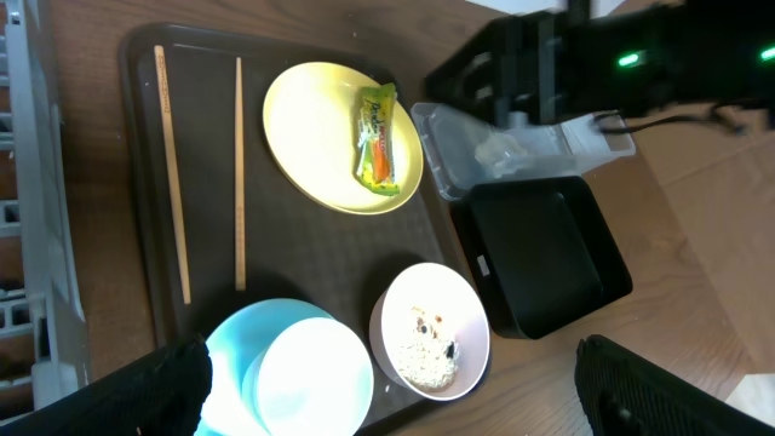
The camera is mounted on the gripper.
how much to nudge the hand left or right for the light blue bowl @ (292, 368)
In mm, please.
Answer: It's 58 millimetres to the left.
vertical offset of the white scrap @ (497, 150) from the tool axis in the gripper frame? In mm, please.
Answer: The gripper should go 52 millimetres down.
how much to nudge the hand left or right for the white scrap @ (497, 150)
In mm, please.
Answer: It's 117 millimetres to the right.
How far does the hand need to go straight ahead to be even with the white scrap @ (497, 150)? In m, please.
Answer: 0.354 metres more.
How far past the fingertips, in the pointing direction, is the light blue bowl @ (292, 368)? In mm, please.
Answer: About 100 millimetres along the axis.
